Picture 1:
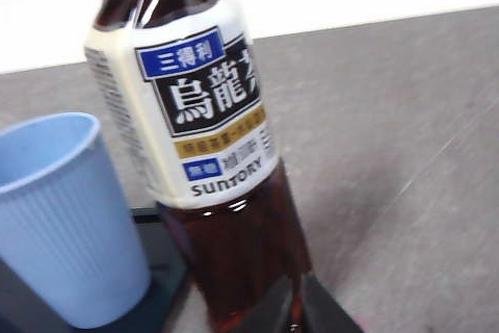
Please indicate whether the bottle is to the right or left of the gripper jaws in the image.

Left.

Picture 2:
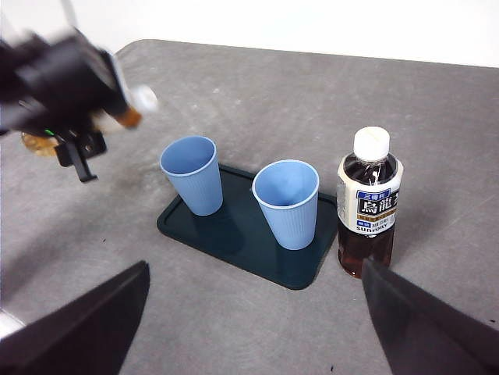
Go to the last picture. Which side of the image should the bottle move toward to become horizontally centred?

Left.

